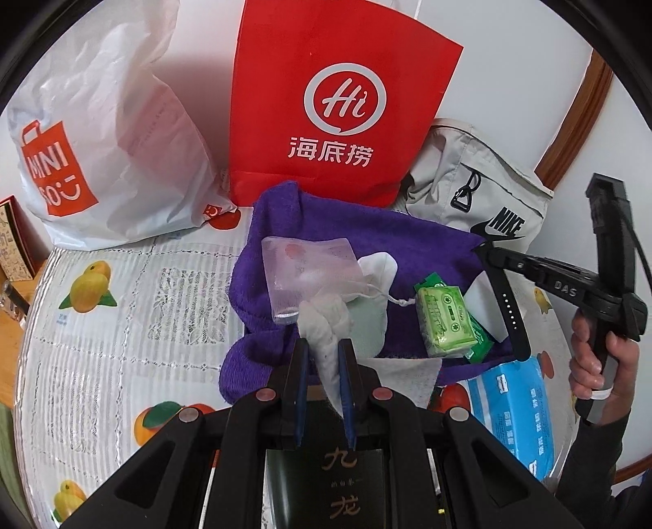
Give a pixel on the light green printed tissue pack, and its distance along the optical axis in meters.

<444, 322>, 0.232 m

Need depth of the spot at <282, 305> from the camera.

0.189 m.

Where in the image do you see a crumpled white tissue wad, and how far from the camera (in meters)?

<326, 326>, 0.122 m

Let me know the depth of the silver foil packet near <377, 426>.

Not in the image.

depth of the rumpled purple towel near <367, 232> relative to the spot at <133, 216>, how much more

0.126 m.

I'd like the distance from the camera to the translucent drawstring pouch near <306, 273>.

0.212 m.

